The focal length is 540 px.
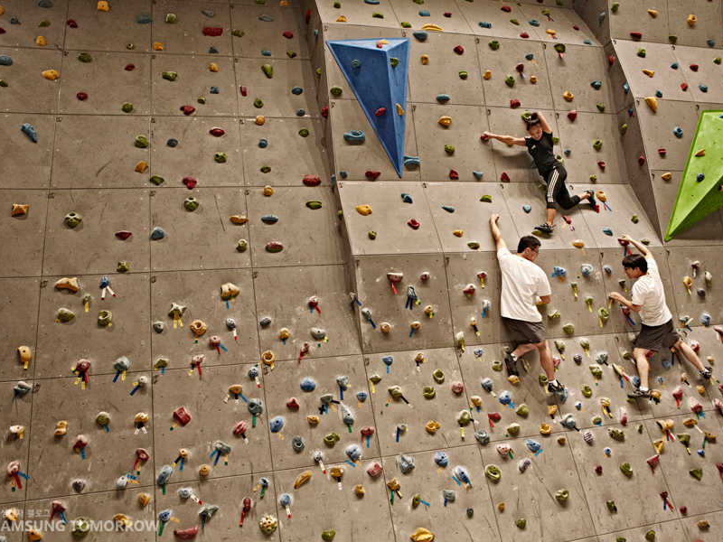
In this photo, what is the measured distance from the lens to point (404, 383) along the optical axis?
15.4 feet

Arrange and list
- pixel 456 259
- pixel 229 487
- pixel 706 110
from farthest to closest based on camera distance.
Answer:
pixel 706 110
pixel 456 259
pixel 229 487

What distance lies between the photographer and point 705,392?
210 inches

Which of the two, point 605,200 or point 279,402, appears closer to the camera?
point 279,402

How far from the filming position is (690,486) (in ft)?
16.1

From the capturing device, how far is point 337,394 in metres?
4.58

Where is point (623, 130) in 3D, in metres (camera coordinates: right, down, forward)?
(3.04, -1.63, 6.26)

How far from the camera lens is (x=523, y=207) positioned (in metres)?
5.65

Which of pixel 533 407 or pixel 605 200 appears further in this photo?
pixel 605 200

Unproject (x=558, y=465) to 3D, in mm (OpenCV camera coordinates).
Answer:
(1721, 1705, 4717)

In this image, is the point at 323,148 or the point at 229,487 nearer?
the point at 229,487

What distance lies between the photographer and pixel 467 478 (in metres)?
4.47

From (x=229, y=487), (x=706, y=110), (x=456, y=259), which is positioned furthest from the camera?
(x=706, y=110)

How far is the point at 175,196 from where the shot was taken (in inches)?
195

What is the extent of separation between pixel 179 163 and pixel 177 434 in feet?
8.05

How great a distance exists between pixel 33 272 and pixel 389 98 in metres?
3.59

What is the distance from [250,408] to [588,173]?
4.42m

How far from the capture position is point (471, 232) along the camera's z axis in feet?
17.5

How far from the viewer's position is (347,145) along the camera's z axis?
538cm

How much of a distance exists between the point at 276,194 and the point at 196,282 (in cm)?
116

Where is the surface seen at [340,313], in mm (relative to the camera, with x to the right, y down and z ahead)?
(-192, 389, 4904)

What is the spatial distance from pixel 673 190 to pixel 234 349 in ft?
16.5

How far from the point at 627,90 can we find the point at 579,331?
2.97 meters
